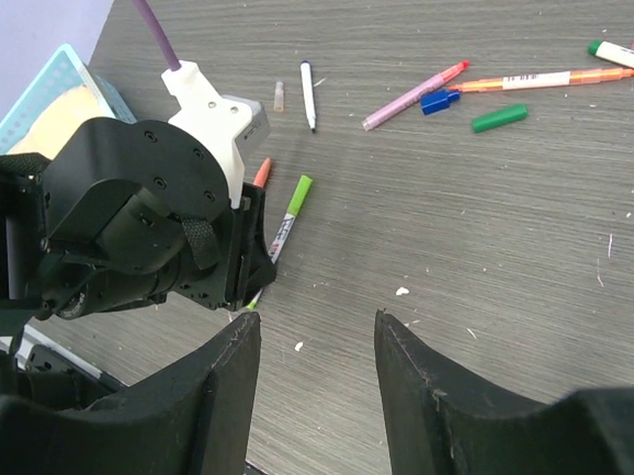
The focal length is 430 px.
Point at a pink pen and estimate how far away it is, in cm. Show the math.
Pixel: (441, 79)
Opposite edges: (363, 127), (469, 62)
Size in the image = √((469 - 363)² + (127 - 62)²) = 124 px
Real size ≈ 10.6 cm
Depth = focal length × real size / size in the image = 430 × 10.6 / 124 = 36.8 cm
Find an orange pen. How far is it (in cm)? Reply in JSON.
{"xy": [590, 76], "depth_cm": 32.5}
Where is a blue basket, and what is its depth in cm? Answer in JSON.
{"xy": [64, 74], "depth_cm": 54.7}
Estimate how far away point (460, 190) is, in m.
0.36
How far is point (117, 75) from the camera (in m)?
0.61
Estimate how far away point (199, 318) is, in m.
0.45
